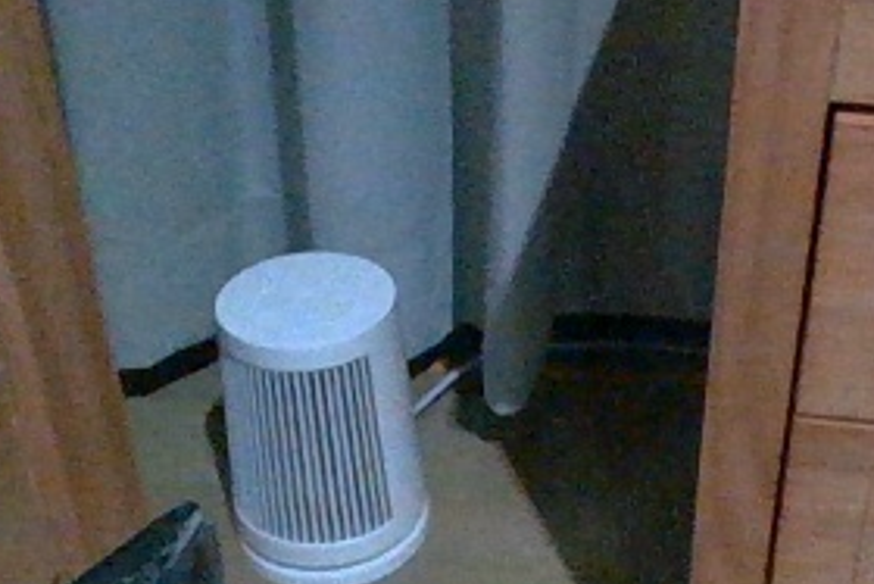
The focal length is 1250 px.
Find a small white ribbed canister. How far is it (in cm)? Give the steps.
Location: (319, 416)
Opposite edges: (226, 435), (411, 407)
Apparent size = √((411 - 226)² + (435 - 407)²) = 187 px
Real size ≈ 12.0 cm
Depth = focal length × real size / apparent size = 1250 × 12.0 / 187 = 80.2 cm
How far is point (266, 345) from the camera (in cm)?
76.0
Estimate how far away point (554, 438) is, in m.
0.953
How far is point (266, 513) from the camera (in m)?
0.820
